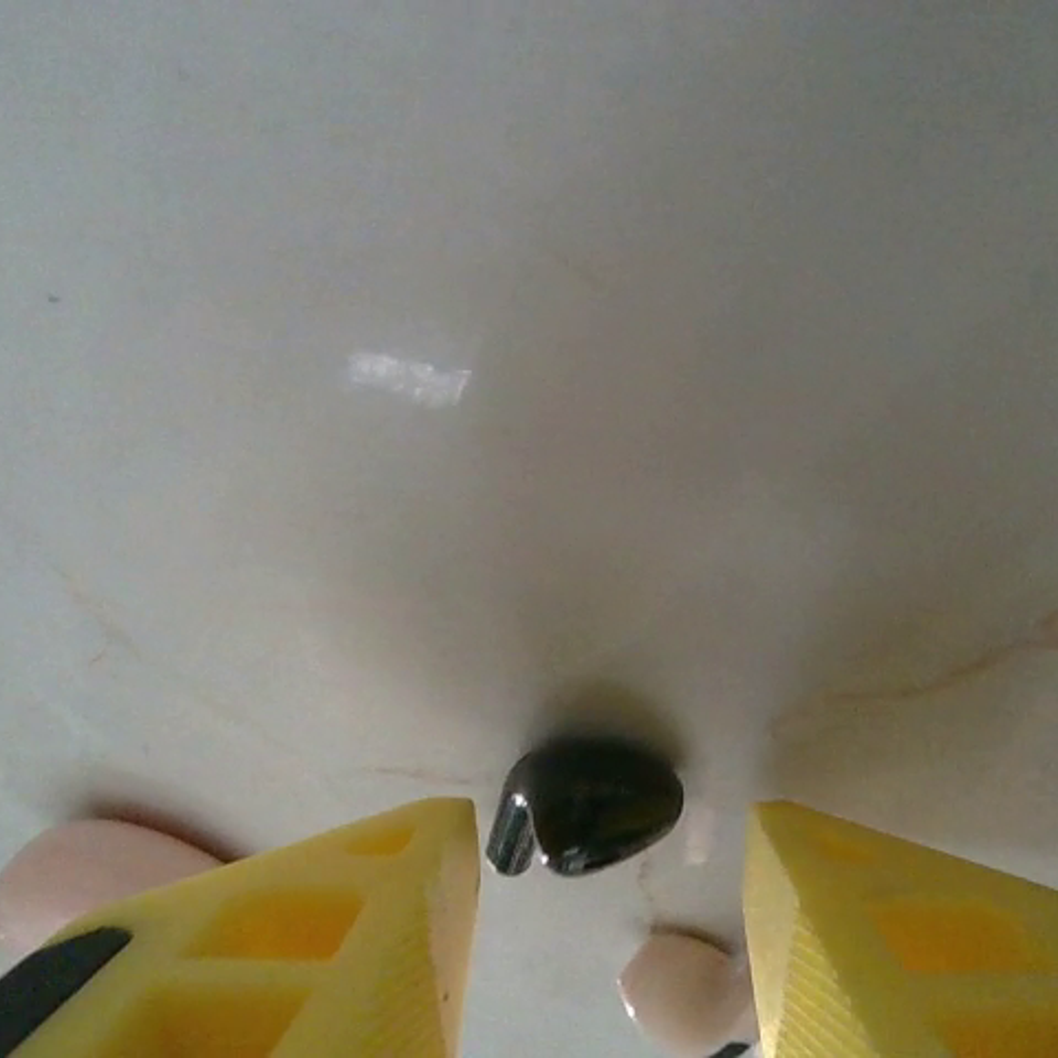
Would a ruler show the black earbud near (585, 805) as wider than 33 millimetres? Answer yes or no.
Answer:
No.
How far is the table near (781, 333) from where the picture was taken? No need to be exact. Don't use digits.
Answer:
Sixty-one millimetres.
If I'm looking through this camera, how far away is the pale pink earbud near (691, 988)? No need to be exact. Don't use digits.
Answer:
One hundred thirteen millimetres.
Where along the depth axis is the black earbud near (585, 805), counting from the camera? No need to be exact. Don't use digits.
Answer:
Ninety-one millimetres.
